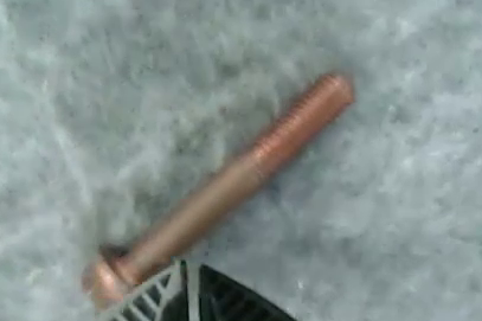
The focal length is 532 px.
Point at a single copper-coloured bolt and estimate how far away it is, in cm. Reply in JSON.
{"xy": [223, 192], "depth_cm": 12.5}
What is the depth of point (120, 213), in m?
0.13
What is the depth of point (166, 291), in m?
0.11
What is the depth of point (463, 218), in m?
0.13
